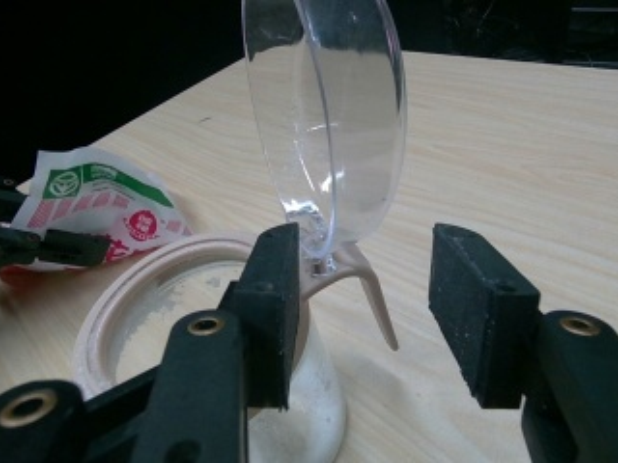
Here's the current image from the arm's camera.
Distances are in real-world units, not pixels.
Pixel <275, 68> and pixel <551, 265> sit about 18.8 cm from each other.
In this photo, of pixel <275, 68> and pixel <551, 265>, the more distant one is pixel <551, 265>.
Of pixel <439, 20> and pixel <493, 178>, nearest the camera position is pixel <493, 178>.
When pixel <528, 24> and pixel <223, 178> are compared by camera distance, the farther is pixel <528, 24>.
Pixel <250, 307> appears at a camera distance of 7.3 cm.
The actual distance between pixel <223, 178> and pixel <493, 178> is close to 22.7 cm.
The segment joining pixel <250, 307> and pixel <528, 24> has a length of 188.8 cm.
